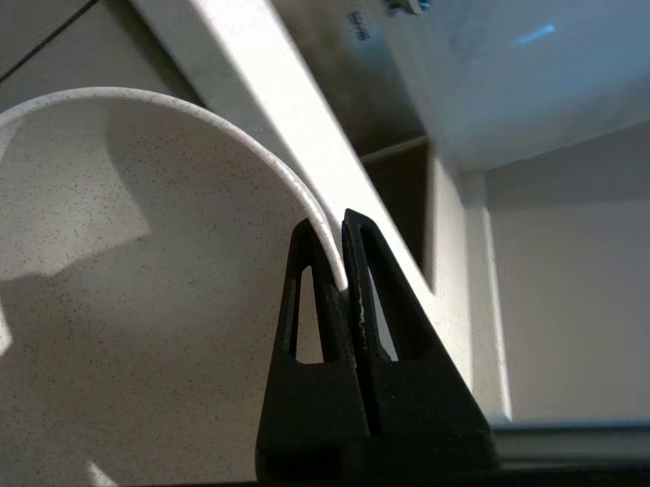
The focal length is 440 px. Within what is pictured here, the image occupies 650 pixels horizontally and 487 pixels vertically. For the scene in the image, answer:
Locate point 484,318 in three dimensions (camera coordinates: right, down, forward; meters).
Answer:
(0.246, 0.118, 0.697)

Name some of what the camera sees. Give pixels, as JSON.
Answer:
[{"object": "white bowl", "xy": [95, 284]}]

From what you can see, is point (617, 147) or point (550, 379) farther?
point (617, 147)

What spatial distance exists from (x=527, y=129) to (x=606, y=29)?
0.709 feet

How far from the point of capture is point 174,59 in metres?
0.314

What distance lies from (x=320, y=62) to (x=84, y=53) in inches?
23.13

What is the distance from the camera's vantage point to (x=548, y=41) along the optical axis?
84.1cm

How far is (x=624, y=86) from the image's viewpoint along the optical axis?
87.2cm

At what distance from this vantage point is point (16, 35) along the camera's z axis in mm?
324

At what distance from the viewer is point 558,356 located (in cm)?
60.0

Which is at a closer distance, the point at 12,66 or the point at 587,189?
the point at 12,66

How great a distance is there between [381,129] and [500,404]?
609mm

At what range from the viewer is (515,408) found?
57.3 cm

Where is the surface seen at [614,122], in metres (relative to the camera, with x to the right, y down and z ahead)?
(0.565, -0.237, 0.892)

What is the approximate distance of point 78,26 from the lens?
31.5cm

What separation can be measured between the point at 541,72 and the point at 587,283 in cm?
45.1

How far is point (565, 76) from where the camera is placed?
878mm

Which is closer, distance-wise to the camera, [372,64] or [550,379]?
[550,379]
